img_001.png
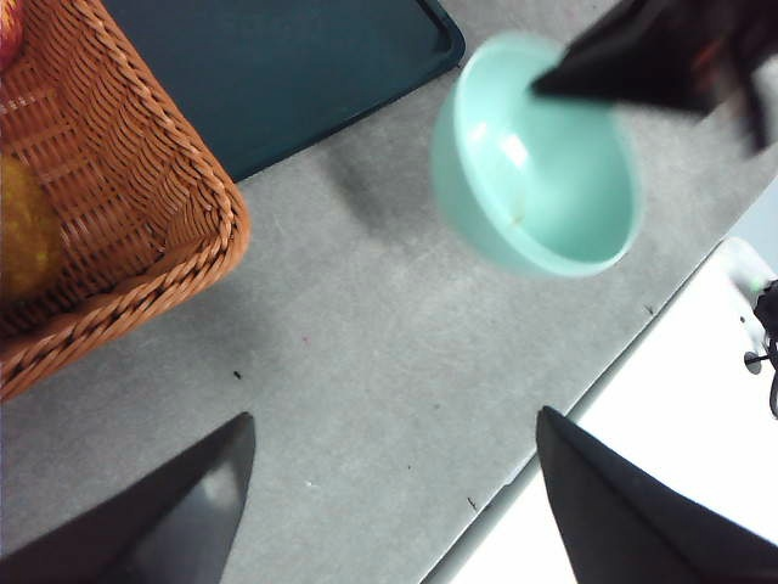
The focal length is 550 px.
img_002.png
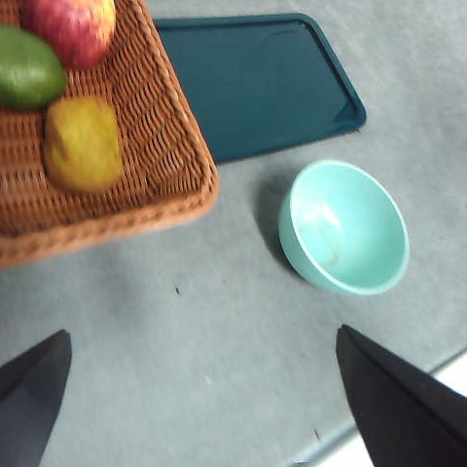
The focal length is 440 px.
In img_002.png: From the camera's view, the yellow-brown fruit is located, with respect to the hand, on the left.
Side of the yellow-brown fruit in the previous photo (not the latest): left.
